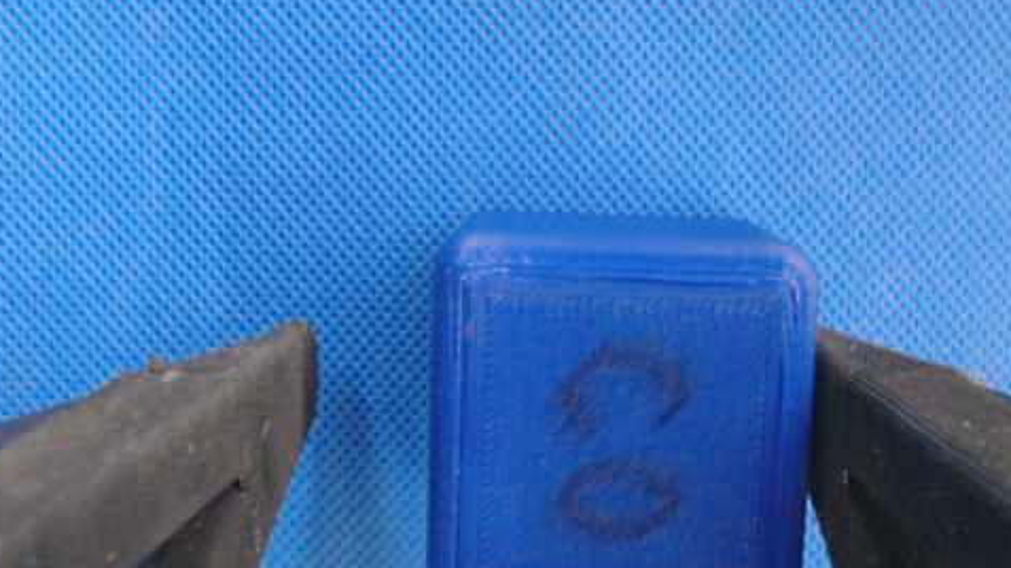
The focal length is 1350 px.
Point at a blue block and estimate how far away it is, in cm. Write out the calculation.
Location: (619, 420)
Edges: (431, 412), (807, 427)
Size in the image = sqrt((807 - 431)^2 + (427 - 412)^2) = 376 px
Real size ≈ 4.0 cm
Distance from the camera = focal length * real size / size in the image = 1350 * 4.0 / 376 = 14.4 cm
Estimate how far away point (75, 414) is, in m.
0.124
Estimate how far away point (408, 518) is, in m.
0.185
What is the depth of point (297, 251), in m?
0.180
